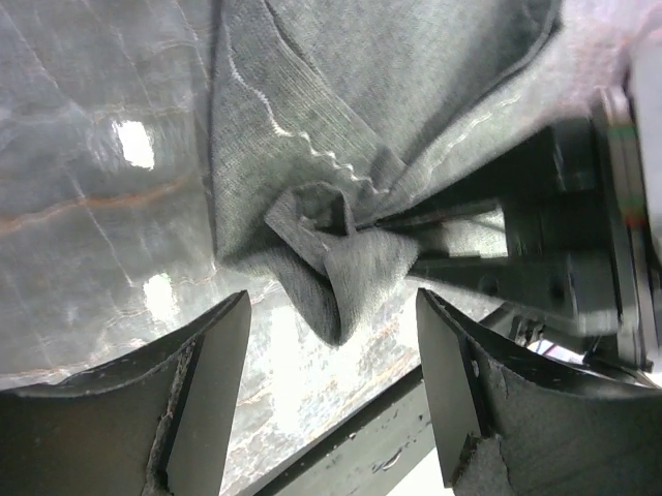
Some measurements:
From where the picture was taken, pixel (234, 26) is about 14.2 centimeters away.
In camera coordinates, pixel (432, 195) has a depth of 17.6 centimeters.
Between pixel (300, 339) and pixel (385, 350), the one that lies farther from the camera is pixel (385, 350).
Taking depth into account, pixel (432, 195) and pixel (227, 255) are 9.2 centimeters apart.
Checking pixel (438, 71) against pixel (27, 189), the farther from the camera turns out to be pixel (438, 71).
